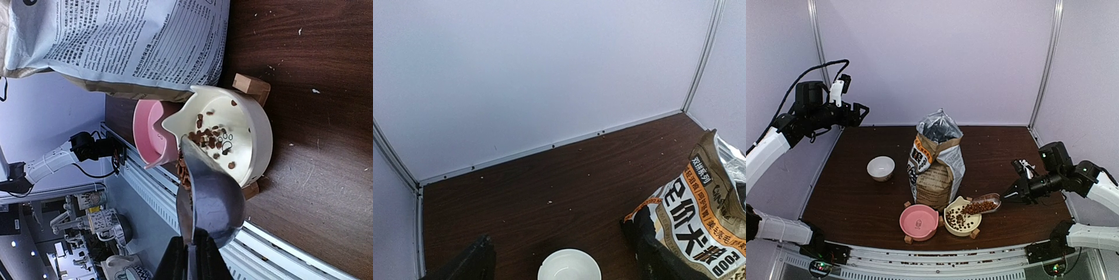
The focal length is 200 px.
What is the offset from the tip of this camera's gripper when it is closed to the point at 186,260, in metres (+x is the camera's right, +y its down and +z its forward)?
(-0.003, -0.002, -0.018)

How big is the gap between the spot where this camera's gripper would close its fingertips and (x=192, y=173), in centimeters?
3.8

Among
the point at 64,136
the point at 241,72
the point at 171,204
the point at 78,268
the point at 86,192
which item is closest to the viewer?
the point at 241,72

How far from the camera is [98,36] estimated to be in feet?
0.48

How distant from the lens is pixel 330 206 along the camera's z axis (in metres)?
0.16

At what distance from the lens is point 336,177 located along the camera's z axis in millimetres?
159

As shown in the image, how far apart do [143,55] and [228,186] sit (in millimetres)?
137

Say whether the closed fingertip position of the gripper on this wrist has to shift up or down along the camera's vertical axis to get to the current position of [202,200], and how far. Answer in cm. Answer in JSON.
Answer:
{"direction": "up", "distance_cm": 2.4}

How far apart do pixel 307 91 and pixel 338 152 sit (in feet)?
0.23

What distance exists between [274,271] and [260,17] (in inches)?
13.29

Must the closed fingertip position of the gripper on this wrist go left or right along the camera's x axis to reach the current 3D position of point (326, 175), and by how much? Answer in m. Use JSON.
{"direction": "right", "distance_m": 0.139}

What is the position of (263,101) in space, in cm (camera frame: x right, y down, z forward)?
(8.5, -4.3, 21.6)

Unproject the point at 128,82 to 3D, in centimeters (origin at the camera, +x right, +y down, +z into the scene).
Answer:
(-6.1, -5.7, 18.9)

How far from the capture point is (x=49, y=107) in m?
0.64

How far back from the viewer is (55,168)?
51.9cm

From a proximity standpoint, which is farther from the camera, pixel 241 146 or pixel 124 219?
pixel 124 219

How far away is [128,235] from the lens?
0.60m

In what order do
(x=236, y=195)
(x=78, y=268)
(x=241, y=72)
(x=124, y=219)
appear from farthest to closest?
(x=78, y=268), (x=124, y=219), (x=241, y=72), (x=236, y=195)

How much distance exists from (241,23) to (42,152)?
0.82 meters

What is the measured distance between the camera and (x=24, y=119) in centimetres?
57.7

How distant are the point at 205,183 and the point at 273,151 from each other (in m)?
0.15

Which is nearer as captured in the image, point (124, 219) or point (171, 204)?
point (171, 204)

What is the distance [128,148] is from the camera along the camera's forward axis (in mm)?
571

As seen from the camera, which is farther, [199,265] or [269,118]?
[269,118]

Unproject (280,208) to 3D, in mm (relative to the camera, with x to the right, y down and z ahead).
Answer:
(111, 85, 213)

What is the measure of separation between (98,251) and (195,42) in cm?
434.0

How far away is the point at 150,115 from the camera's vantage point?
0.39 metres
